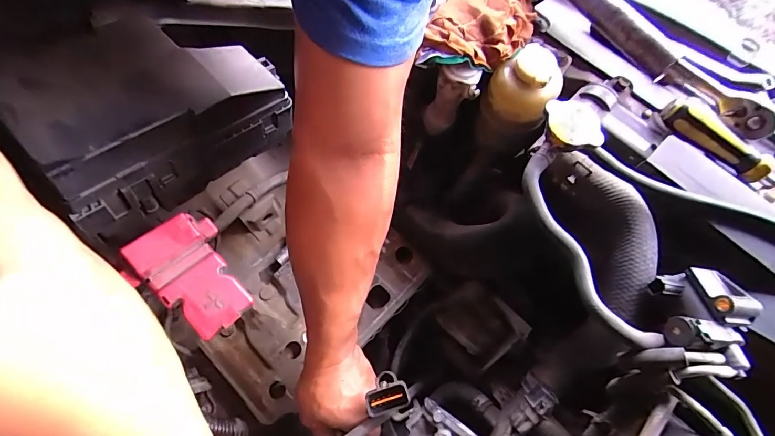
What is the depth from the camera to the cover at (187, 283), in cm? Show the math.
Edges: (156, 227), (218, 331)
Physical size parallel to the image plane ≈ 10.1 cm
Size in the image = √((218 - 156)² + (331 - 227)²) = 121 px
Focal length ≈ 390 px
Depth = focal length × physical size / size in the image = 390 × 10.1 / 121 = 32.6 cm
